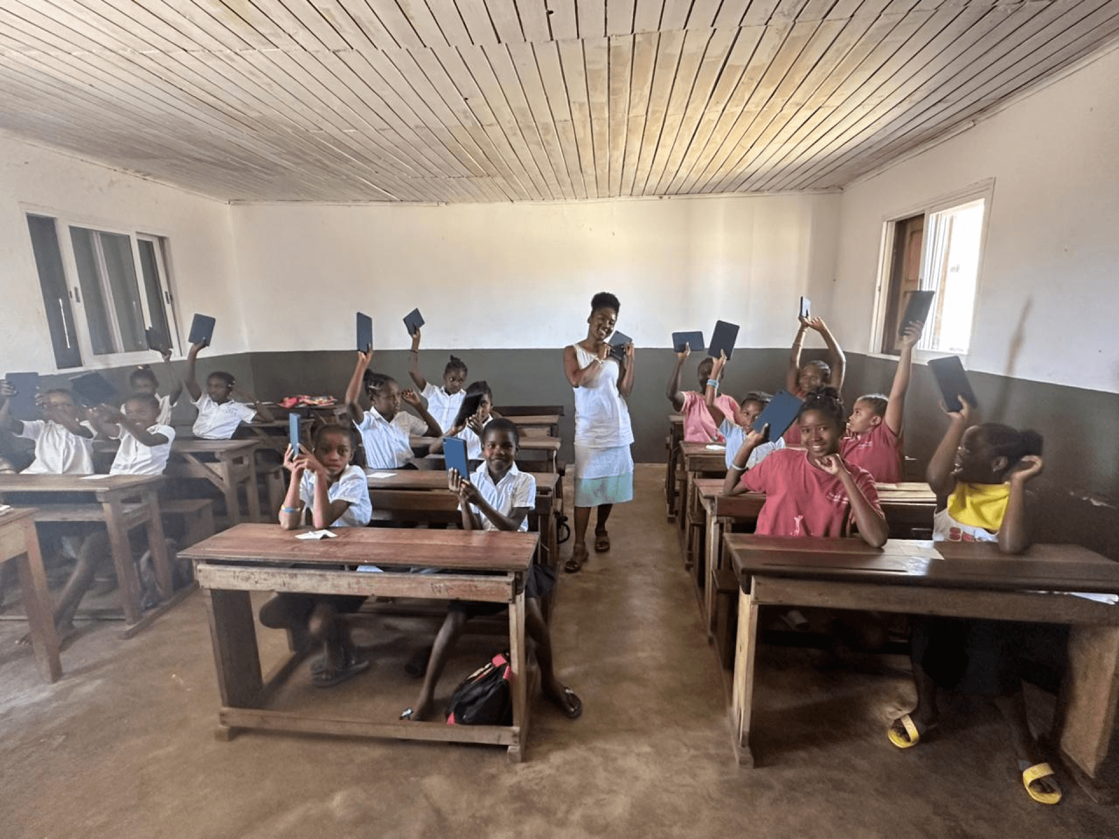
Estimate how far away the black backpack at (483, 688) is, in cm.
204.9
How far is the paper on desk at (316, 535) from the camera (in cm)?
216.6
